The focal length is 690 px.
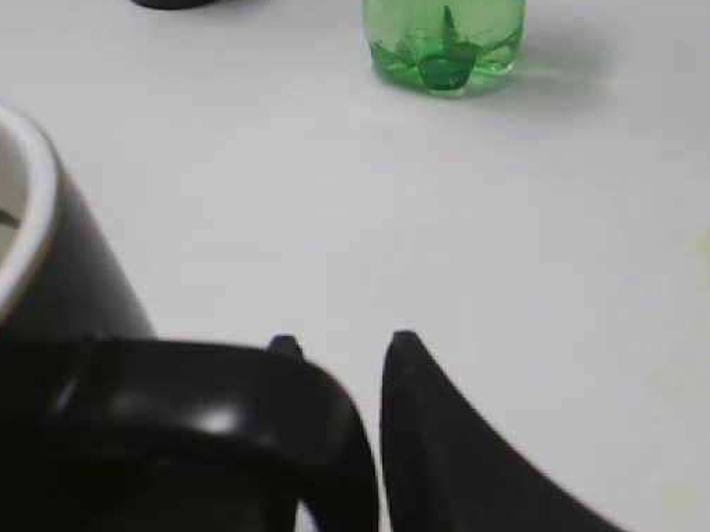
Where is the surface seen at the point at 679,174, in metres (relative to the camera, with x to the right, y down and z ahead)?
(0.099, -0.028, 0.211)

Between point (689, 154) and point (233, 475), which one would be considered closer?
point (233, 475)

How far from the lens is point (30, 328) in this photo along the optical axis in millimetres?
69

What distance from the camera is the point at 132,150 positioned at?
239 millimetres

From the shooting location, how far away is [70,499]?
7.5 cm

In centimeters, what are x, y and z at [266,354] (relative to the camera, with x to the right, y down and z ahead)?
(-1.0, 1.0, 7.8)

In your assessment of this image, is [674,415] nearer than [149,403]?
No

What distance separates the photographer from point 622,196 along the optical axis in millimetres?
205

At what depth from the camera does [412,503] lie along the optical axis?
0.093 m

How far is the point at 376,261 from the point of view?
191 millimetres

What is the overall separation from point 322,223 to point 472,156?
5.7cm

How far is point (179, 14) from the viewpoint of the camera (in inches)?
12.58

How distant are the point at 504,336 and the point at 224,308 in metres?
0.073

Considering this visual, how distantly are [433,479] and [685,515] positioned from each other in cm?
8.3

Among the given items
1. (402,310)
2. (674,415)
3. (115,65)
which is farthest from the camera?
(115,65)

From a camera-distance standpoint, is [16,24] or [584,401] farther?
[16,24]

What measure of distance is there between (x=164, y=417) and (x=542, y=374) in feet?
0.361

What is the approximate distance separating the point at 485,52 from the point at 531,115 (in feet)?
0.094

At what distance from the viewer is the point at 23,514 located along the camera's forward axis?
70mm

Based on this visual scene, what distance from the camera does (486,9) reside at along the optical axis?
235 mm

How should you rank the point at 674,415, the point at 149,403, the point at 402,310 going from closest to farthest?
the point at 149,403 → the point at 674,415 → the point at 402,310

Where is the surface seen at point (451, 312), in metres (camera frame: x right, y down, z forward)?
(0.025, 0.012, 0.176)

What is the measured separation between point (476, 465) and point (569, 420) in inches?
3.11
